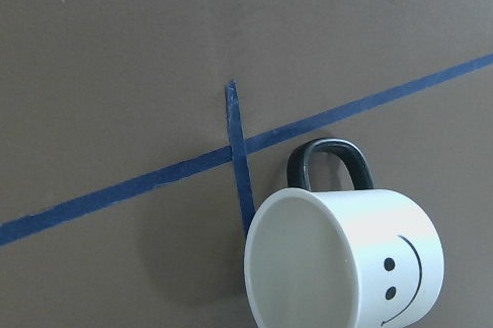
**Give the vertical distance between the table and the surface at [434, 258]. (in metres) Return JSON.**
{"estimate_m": 0.085}

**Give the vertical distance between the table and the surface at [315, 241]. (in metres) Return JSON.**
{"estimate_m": 0.051}

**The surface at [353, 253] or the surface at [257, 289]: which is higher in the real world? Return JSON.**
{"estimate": "surface at [353, 253]"}

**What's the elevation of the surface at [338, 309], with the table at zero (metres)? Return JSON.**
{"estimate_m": 0.074}

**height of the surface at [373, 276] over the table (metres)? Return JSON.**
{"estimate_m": 0.085}

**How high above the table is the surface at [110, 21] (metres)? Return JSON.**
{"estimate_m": 0.000}

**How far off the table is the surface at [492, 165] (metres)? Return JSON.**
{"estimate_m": 0.000}

